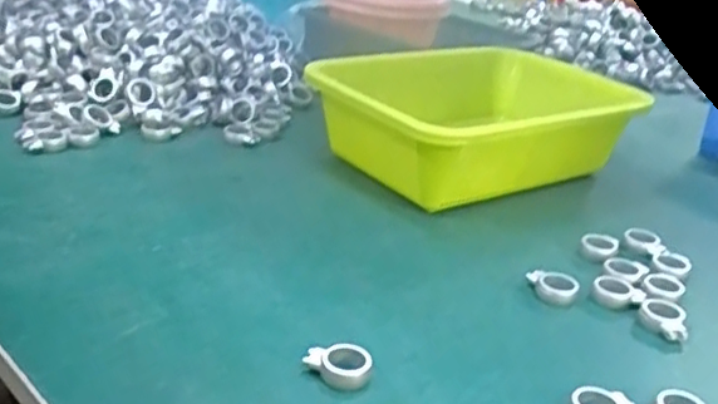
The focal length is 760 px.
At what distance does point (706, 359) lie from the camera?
437 mm

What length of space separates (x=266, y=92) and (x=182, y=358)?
1.389ft

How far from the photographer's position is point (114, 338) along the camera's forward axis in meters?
0.397

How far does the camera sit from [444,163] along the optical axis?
54.8 centimetres

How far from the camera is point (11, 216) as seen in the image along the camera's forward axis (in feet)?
1.644

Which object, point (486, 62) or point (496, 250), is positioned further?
point (486, 62)

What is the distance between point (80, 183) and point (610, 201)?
423mm

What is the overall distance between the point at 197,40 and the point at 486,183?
351 mm

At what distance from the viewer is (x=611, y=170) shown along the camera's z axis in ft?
2.273

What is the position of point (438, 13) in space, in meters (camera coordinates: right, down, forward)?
(0.092, -0.217, 0.871)

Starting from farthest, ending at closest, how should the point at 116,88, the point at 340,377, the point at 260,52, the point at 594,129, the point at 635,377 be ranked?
the point at 260,52
the point at 116,88
the point at 594,129
the point at 635,377
the point at 340,377

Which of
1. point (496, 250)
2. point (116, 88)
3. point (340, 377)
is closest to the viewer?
point (340, 377)

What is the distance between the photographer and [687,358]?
0.437 m

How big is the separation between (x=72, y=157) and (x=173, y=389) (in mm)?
308

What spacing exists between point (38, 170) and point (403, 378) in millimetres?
342

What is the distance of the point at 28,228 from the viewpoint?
0.485 meters

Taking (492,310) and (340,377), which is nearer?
(340,377)

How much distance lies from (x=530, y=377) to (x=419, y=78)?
377 mm

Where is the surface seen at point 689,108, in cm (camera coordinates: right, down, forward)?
(41.3, -11.7, 94.4)

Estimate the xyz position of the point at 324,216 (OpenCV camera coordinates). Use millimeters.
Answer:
(-25, 11, 555)

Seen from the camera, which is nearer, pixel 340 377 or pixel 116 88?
pixel 340 377

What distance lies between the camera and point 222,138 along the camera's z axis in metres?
0.675

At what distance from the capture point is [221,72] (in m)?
0.769
